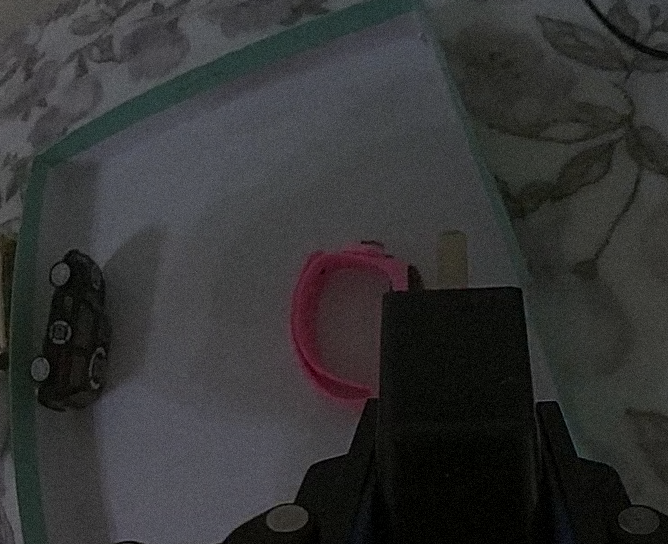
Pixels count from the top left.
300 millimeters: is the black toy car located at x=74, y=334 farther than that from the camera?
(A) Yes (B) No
(B)
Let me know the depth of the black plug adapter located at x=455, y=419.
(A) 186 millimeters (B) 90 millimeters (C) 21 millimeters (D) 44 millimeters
(B)
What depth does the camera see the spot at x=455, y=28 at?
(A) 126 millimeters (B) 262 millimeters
(B)
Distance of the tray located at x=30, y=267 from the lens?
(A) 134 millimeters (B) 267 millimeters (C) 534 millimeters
(B)
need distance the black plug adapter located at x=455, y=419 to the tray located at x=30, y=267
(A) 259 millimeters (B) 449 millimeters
(A)
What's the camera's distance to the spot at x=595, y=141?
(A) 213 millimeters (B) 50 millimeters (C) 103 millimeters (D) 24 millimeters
(A)
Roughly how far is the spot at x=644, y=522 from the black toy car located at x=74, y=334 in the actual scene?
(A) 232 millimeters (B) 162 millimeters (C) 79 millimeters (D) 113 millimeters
(A)
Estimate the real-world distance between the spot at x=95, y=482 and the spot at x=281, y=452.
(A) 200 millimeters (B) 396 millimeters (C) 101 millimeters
(C)
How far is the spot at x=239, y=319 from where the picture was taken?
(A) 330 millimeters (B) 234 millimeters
(B)
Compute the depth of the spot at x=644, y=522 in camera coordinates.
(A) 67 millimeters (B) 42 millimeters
(A)
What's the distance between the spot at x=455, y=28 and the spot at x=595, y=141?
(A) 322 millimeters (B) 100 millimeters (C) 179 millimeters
(B)
